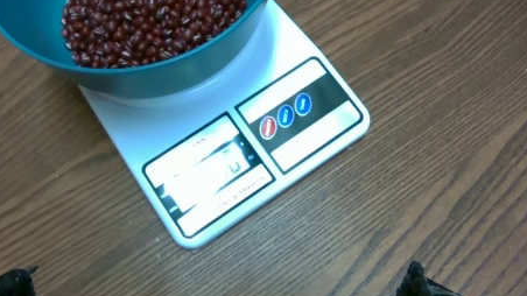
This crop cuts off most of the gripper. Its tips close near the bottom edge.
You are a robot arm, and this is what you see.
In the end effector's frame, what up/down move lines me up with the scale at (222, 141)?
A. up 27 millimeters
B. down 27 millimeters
B. down 27 millimeters
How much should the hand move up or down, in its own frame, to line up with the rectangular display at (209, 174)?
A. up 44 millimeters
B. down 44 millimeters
B. down 44 millimeters
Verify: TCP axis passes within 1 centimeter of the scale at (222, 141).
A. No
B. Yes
A. No
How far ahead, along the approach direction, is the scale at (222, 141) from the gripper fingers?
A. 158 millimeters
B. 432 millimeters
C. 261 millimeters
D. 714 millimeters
A. 158 millimeters
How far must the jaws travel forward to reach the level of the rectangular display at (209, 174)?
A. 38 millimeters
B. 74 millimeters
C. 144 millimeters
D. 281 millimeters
C. 144 millimeters
